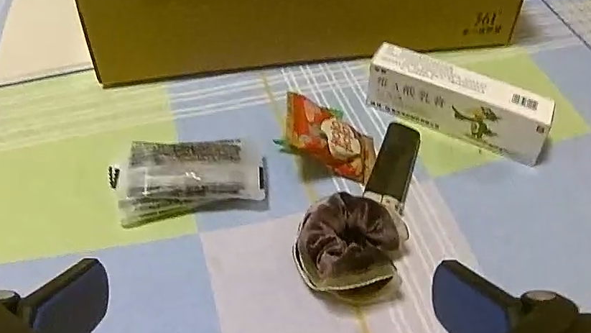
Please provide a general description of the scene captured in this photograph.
Several small items are arranged on a surface covered with a checked pattern in blue, green and white, including a clear packet with dark contents, a small red packet, a printed white carton and a dark gathered fabric item beside a dark elongated object. Part of a brown cardboard box is visible at the back. The two black tips of a gripper appear at the lower corners of the view.

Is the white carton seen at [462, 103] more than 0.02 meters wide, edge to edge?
Yes

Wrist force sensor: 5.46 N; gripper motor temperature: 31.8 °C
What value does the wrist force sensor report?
The wrist force sensor reports 5.46 N.

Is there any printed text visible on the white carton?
Yes, printed text is visible on the white carton.

